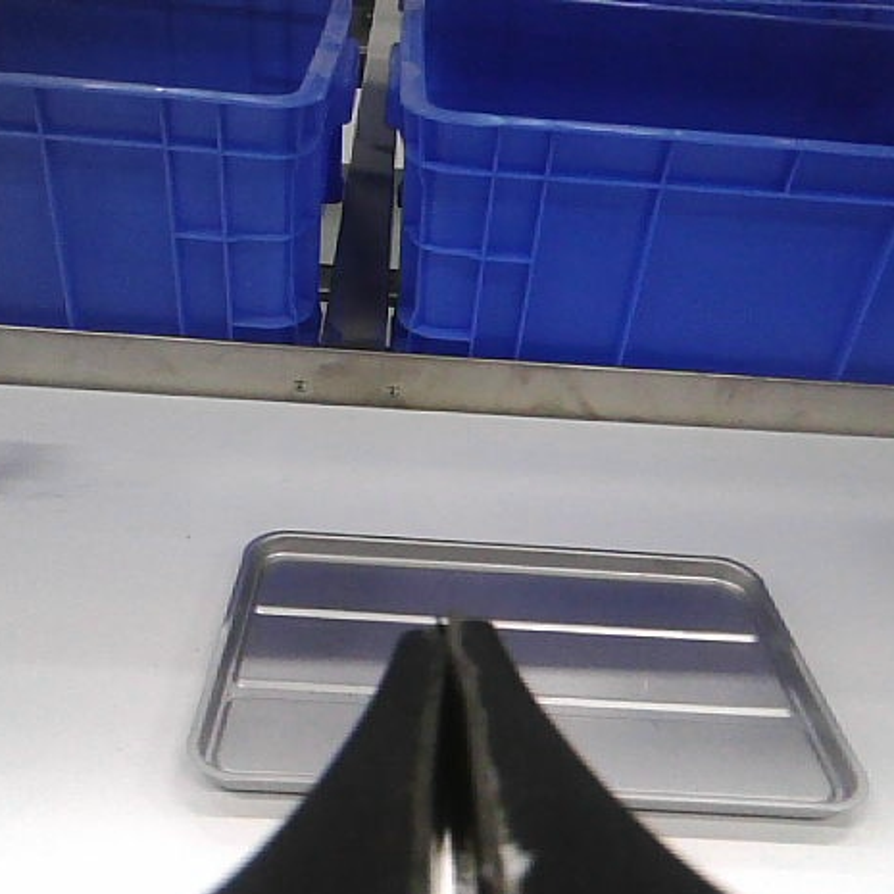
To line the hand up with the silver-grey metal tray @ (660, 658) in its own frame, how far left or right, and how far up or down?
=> It's 3.6 inches right and 6.0 inches down.
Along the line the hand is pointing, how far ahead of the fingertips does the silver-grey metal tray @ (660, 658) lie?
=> 9.5 inches.
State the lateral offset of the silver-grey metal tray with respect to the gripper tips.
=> Probably 3.6 inches right.
